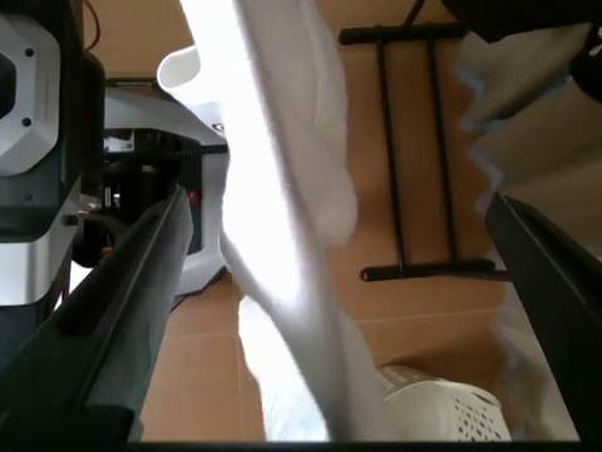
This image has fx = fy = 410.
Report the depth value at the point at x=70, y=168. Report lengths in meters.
0.338 meters
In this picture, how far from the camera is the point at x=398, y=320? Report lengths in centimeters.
123.4 centimeters
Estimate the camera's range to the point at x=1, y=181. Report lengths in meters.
0.316 meters
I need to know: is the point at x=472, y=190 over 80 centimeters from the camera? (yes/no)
yes
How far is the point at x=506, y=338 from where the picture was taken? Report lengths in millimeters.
1229 millimeters
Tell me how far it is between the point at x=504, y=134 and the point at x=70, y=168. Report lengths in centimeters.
118.4 centimeters
